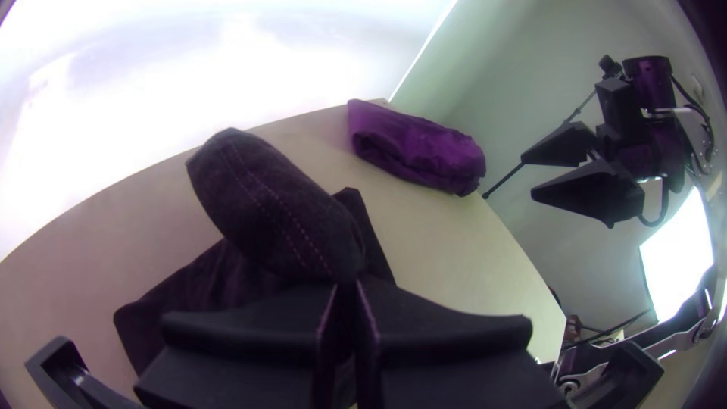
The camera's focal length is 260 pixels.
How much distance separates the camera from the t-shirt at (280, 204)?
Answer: 0.100 m
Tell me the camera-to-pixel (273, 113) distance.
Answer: 0.559 m
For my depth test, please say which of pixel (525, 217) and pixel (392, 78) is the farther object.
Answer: pixel (525, 217)
